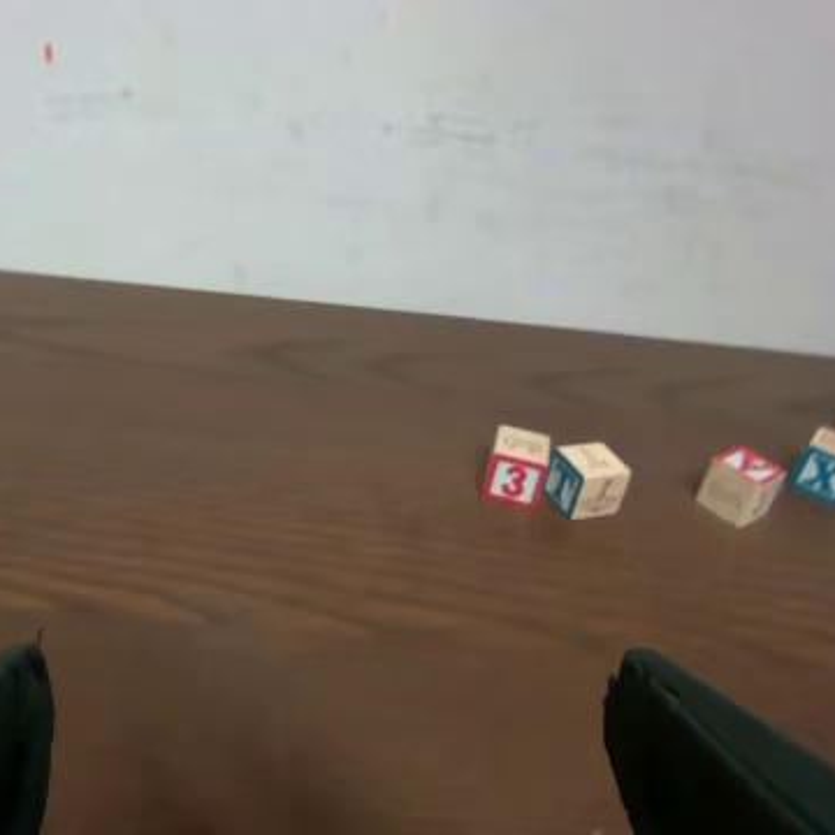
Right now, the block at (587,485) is 326 millimetres from the gripper tips.
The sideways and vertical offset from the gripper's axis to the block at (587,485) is 133 millimetres right and 132 millimetres down.
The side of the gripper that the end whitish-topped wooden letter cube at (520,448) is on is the right.
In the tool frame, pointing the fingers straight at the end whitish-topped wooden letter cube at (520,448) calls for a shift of 100 millimetres right and 120 millimetres down.
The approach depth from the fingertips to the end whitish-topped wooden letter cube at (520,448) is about 285 millimetres.
